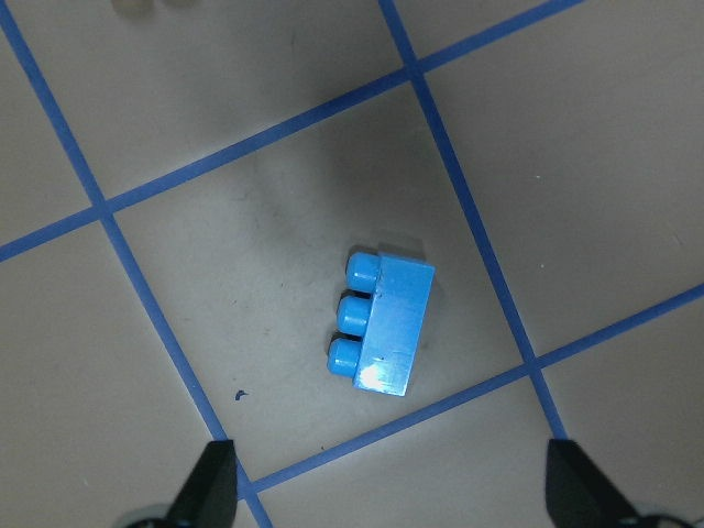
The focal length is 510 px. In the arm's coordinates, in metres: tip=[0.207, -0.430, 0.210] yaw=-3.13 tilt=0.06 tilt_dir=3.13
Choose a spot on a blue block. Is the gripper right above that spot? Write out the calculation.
Blue block: at (385, 319)
Where the gripper would land: (357, 317)
Error right in the picture ≈ 0.019 m
Error up in the picture ≈ -0.001 m
Picture right, in the arm's axes = (cos(yaw), sin(yaw)) = (cos(-3.13), sin(-3.13)) = (-1.000, -0.012)
Picture up, in the arm's axes = (-sin(yaw), cos(yaw)) = (0.012, -1.000)
Move = error right × picture right + error up × picture up = 0.019 × (-1.000, -0.012) + (-0.001) × (0.012, -1.000) = (-0.019, 0.001) m
New position = tip + move = (0.207, -0.430) + (-0.019, 0.001) = (0.188, -0.429) m
Length of the move = √((-0.019)² + 0.001²) = 0.019 m
Lined up (within 0.02 m)? 0.019 < 0.02, so yes
